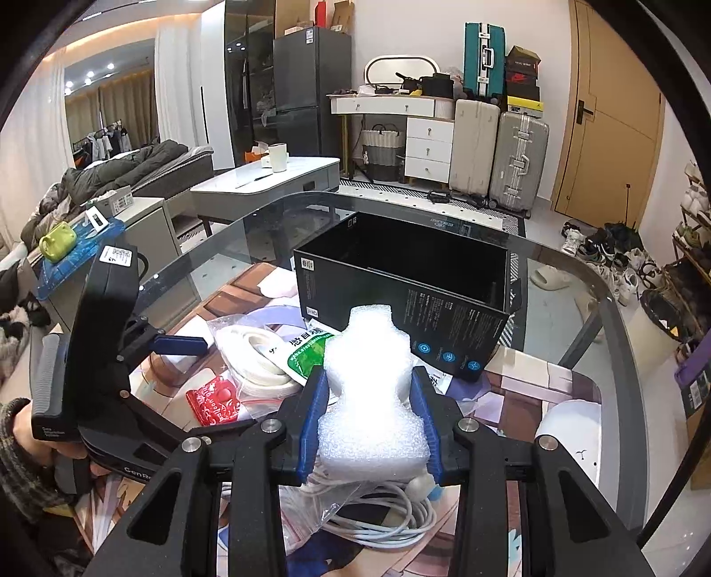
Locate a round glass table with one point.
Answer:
(569,275)

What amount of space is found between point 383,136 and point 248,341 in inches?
81.59

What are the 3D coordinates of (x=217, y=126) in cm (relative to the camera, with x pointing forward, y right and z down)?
(226.5, -174.3, -208.9)

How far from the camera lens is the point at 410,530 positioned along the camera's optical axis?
0.364ft

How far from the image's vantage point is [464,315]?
0.178 metres

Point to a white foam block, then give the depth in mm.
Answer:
(373,391), 97 mm

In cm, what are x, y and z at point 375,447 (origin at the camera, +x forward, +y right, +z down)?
(7.7, 0.2, 4.4)

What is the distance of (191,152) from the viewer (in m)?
1.363

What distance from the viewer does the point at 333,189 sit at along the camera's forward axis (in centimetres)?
126.3

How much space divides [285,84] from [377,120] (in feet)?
2.935

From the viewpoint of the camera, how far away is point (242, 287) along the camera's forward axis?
302 millimetres

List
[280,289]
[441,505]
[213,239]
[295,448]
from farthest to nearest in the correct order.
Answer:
[213,239], [280,289], [441,505], [295,448]

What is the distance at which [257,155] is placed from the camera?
2.130 m

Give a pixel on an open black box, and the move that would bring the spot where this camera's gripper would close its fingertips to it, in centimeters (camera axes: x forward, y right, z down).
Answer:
[400,284], offset (5.9, 2.1, -5.2)

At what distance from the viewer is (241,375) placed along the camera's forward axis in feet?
0.542

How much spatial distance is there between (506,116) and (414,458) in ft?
6.340

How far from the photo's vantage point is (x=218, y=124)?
223.4 cm

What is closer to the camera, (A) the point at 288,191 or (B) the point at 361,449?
(B) the point at 361,449

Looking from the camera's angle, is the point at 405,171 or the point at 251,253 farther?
the point at 405,171

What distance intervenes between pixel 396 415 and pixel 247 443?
0.160 feet
